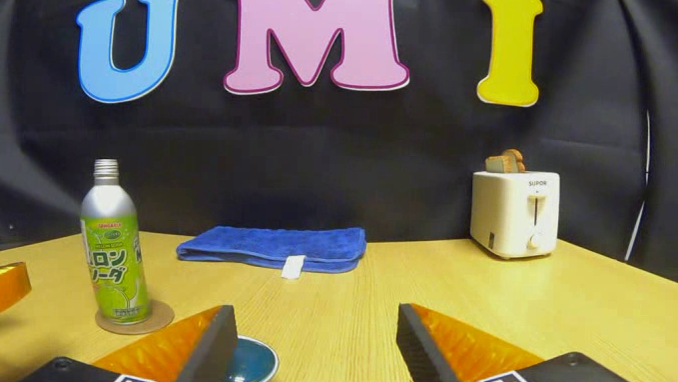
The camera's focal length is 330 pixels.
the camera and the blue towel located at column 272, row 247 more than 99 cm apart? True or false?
False.
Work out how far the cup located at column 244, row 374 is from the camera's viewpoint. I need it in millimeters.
169 mm.
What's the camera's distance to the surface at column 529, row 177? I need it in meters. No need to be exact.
Roughly 0.47 m.
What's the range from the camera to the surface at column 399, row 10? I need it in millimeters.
533 mm from the camera.
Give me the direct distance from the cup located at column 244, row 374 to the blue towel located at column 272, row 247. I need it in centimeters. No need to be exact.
42 cm or so.
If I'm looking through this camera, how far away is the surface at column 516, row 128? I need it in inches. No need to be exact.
Somewhere near 24 in.
